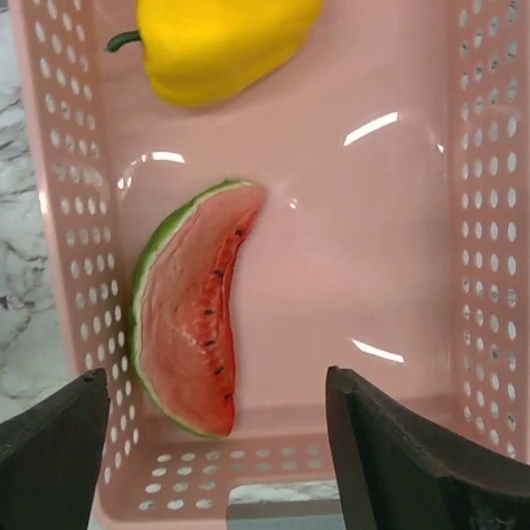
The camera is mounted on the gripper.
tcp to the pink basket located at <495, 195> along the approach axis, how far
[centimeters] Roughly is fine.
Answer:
11 cm.
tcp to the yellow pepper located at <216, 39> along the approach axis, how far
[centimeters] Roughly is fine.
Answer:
15 cm.
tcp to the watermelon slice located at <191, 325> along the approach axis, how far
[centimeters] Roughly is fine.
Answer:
10 cm.
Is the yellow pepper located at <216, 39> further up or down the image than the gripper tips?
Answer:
Up.
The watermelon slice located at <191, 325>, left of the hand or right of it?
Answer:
Left.
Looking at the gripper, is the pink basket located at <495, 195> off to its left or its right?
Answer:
Right.
